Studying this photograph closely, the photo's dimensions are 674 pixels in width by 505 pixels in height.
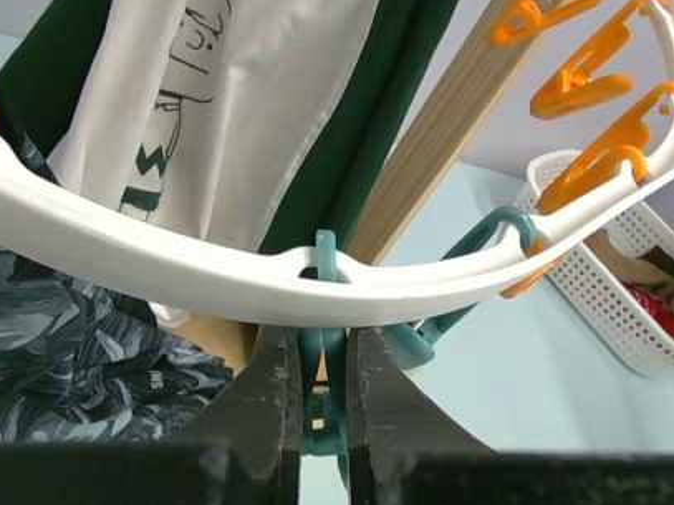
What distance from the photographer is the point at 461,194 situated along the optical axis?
94.2 cm

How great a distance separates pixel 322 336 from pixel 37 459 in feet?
0.311

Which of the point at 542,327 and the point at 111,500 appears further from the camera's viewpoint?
the point at 542,327

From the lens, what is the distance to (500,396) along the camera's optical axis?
2.354 feet

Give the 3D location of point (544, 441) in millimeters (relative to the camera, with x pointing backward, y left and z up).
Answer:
(-704, -226, -207)

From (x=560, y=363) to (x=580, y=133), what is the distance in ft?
1.319

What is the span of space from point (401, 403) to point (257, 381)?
0.94 inches

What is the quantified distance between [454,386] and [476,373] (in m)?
0.042

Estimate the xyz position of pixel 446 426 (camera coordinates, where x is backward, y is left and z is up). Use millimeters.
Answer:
(-85, -14, -23)

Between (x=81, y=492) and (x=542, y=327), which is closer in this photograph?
(x=81, y=492)

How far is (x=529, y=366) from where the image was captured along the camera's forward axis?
77.3 centimetres

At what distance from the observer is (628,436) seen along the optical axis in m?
0.776

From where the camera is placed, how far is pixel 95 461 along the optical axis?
0.035 m

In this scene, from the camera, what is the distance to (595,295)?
0.860m

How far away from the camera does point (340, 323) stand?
0.123 meters

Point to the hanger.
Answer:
(216, 285)

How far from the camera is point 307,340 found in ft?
0.417
